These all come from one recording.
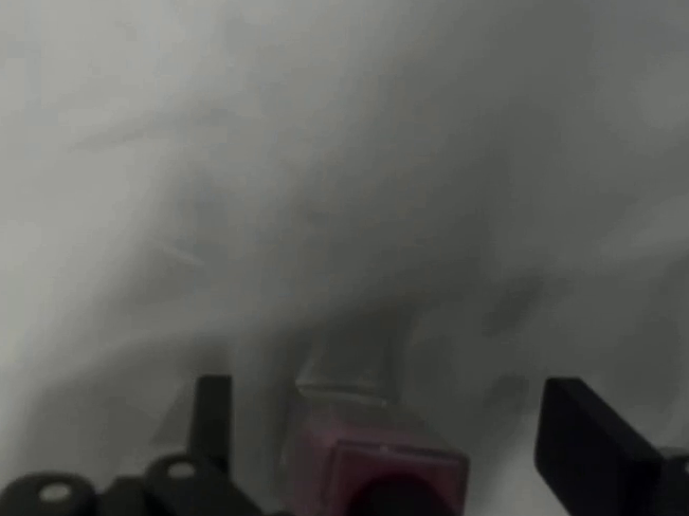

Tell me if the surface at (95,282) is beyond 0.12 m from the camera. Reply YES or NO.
YES

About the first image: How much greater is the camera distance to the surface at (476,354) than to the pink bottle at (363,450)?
0.052 m

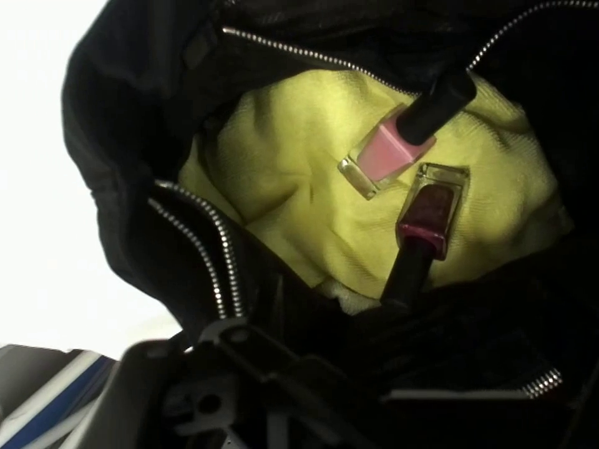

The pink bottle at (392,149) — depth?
0.226 m

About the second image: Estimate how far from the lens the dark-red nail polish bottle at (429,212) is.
0.229 m

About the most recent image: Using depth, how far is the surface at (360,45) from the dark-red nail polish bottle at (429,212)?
0.087 m

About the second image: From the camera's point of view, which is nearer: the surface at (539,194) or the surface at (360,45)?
the surface at (360,45)

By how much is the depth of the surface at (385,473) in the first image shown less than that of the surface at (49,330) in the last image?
0.358 m

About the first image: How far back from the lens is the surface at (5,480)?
0.160 m

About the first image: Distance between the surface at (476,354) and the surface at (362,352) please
0.027 m

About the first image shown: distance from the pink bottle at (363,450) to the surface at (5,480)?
0.084 m

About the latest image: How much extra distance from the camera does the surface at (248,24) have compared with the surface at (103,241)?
0.025 m

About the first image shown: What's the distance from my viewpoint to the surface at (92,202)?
0.162 m

